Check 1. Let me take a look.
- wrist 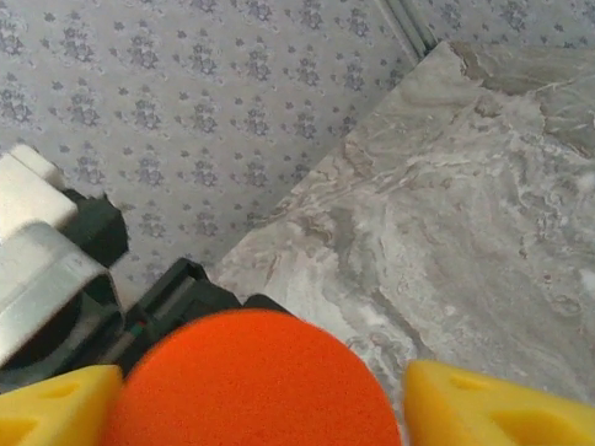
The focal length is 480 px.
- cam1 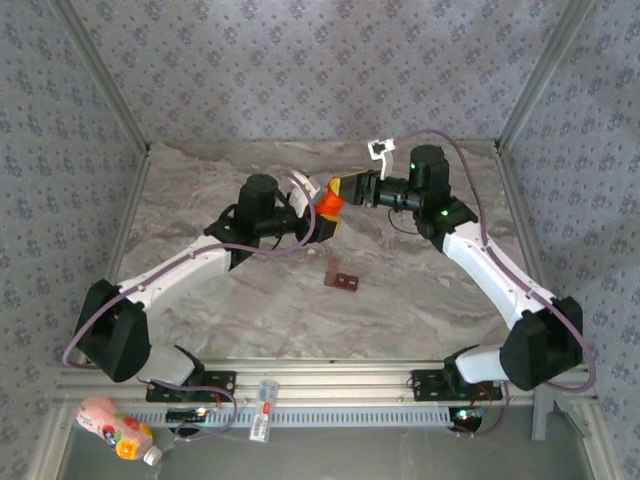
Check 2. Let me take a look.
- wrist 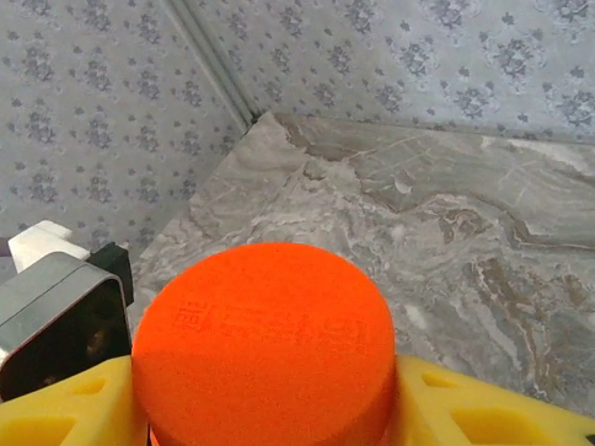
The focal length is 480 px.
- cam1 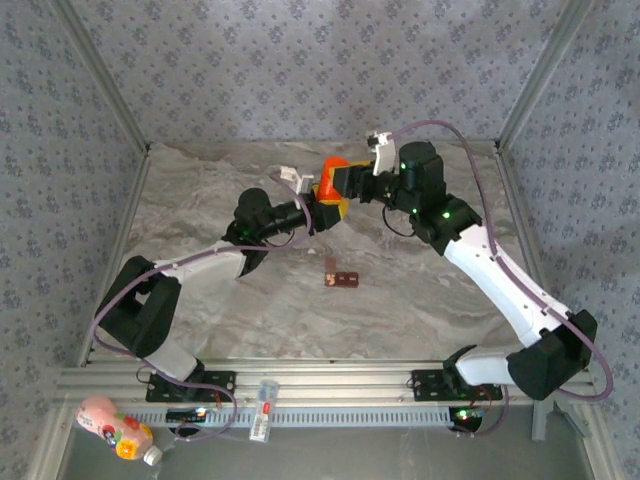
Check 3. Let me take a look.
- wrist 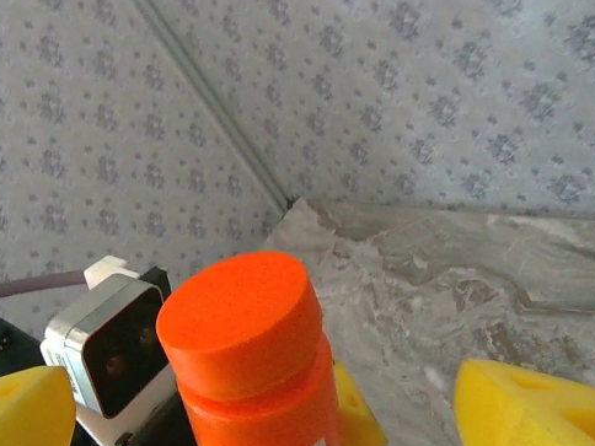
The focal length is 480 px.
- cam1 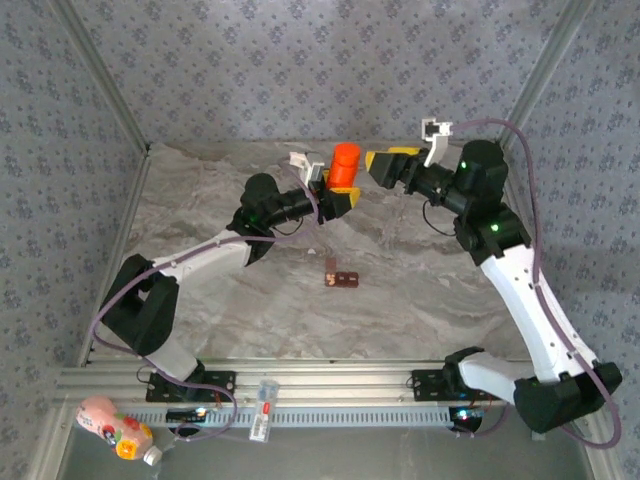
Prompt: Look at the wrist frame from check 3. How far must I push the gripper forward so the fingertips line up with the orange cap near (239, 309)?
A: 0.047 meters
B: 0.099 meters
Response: A

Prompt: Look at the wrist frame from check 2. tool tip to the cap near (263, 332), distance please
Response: 0.012 meters

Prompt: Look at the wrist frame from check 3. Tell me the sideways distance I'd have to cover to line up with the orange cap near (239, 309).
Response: 0.007 meters to the left

